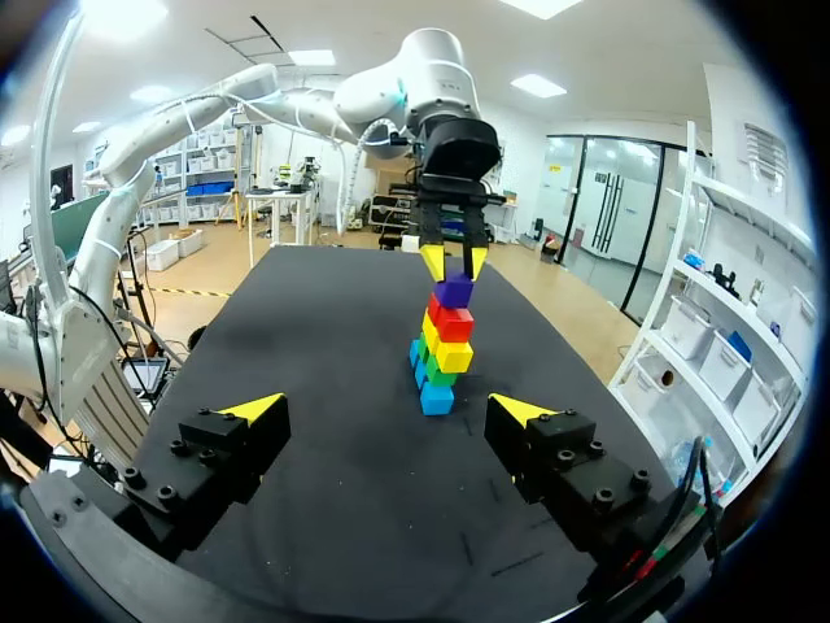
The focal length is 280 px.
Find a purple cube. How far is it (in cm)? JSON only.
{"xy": [454, 292], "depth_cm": 27.8}
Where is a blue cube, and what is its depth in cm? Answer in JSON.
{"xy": [436, 399], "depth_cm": 29.6}
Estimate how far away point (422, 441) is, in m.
0.271
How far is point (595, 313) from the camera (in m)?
2.498
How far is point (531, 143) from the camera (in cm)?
382.9
